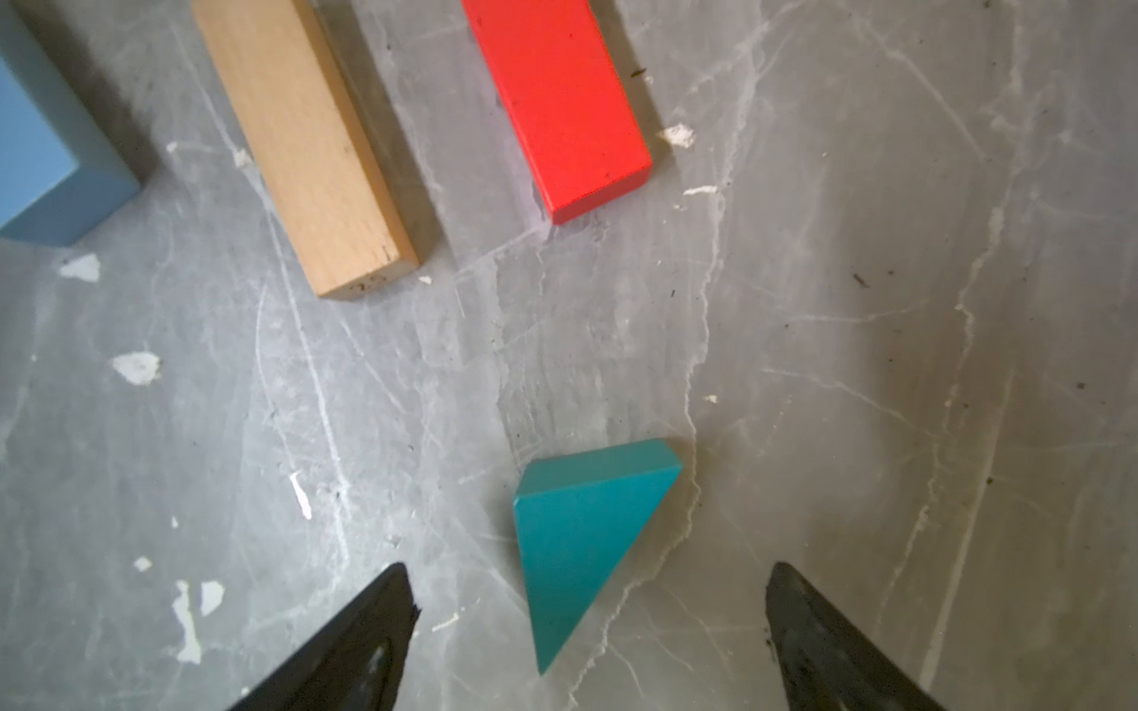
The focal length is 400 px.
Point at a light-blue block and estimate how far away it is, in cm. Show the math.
Location: (587, 499)
Opposite edges: (515, 497), (615, 566)
Size in the image = √((615 − 515)² + (566 − 497)²) = 121 px
Actual size ≈ 3.2 cm
Distance = focal length × actual size / size in the image = 400 × 3.2 / 121 = 10.6 cm
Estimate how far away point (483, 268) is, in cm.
12.1
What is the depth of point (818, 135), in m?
0.125
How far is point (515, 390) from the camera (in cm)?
12.3
